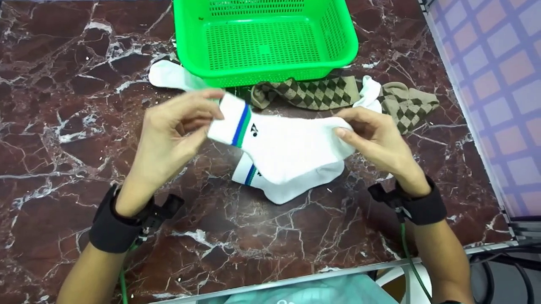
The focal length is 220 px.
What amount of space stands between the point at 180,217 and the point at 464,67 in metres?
0.848

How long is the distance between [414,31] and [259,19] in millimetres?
448

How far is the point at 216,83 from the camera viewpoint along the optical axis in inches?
19.01

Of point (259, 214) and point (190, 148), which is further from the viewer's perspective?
point (259, 214)

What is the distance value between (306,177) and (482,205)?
1.368 feet

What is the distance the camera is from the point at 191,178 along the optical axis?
0.460 meters

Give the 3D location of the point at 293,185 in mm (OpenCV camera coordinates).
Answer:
(43, 61, 460)

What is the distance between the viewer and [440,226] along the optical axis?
13.82 inches

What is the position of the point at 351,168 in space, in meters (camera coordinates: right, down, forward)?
(0.178, 0.027, 0.500)

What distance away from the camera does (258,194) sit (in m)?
0.464

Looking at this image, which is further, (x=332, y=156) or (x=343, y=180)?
(x=343, y=180)

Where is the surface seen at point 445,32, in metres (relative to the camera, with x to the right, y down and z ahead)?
(0.531, -0.380, 0.679)

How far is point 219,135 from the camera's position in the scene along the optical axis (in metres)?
0.271

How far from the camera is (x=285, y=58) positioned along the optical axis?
56.1cm

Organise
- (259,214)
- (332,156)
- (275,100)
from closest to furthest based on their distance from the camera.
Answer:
1. (332,156)
2. (259,214)
3. (275,100)

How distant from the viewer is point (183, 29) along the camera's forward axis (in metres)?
0.457

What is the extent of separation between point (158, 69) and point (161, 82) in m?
0.034

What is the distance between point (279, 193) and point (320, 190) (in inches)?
3.63

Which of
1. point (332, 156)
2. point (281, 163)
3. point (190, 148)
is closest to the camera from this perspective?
point (190, 148)

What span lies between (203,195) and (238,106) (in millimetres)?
227

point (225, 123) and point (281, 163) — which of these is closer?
point (225, 123)

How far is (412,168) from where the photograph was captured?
32.4 centimetres

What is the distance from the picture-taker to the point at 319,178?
0.467m
